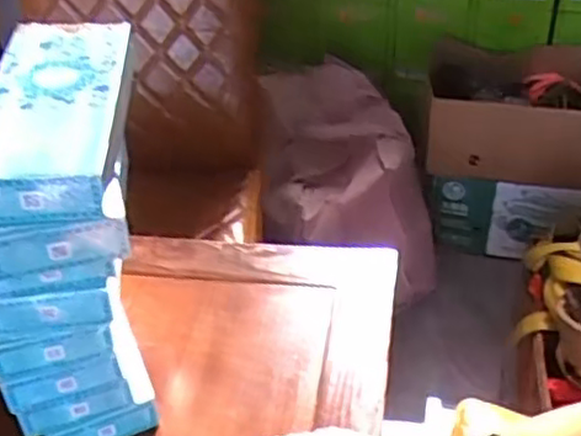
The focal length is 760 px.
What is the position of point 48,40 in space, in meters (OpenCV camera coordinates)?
(-0.206, -0.153, 0.668)

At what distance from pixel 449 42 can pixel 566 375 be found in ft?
3.035

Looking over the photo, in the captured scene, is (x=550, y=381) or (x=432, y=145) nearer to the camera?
(x=550, y=381)

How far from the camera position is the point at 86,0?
54.66 inches

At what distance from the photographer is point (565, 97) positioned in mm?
1782

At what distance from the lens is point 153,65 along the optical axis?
55.69 inches

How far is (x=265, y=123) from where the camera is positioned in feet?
5.223

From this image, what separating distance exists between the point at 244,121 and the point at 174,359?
0.758m

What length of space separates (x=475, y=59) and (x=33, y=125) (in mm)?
1573

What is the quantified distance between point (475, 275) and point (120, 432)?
135.6 centimetres

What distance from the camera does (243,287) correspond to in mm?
884

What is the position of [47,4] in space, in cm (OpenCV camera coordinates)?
(-43.4, -38.4, 139.7)

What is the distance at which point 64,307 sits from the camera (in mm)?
610

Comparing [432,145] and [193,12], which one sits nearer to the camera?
[193,12]

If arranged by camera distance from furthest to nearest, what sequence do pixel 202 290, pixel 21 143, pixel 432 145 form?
pixel 432 145 > pixel 202 290 > pixel 21 143

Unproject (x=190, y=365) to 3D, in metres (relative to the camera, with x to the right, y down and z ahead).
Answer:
(-0.103, 0.152, 0.802)

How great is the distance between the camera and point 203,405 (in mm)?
760

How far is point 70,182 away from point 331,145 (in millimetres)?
1188

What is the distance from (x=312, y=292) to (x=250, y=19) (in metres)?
0.741

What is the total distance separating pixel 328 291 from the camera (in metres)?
0.864

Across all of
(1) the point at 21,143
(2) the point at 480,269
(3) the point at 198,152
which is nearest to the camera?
(1) the point at 21,143

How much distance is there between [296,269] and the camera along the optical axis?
0.896 metres
